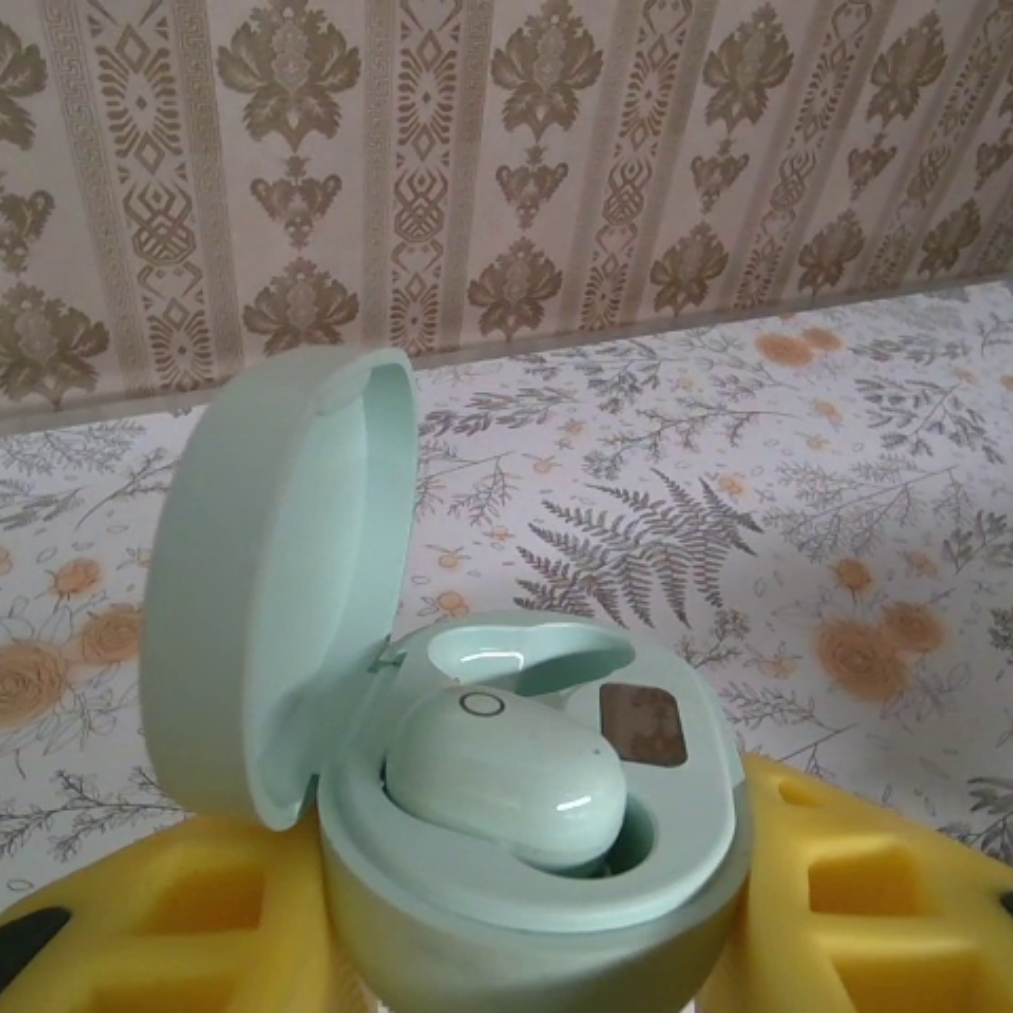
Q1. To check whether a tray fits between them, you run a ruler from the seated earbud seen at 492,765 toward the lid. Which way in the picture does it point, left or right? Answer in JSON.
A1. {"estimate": "left"}

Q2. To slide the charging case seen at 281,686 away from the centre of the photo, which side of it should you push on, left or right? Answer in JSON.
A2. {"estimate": "right"}

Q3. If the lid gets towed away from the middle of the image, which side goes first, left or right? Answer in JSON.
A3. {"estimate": "left"}

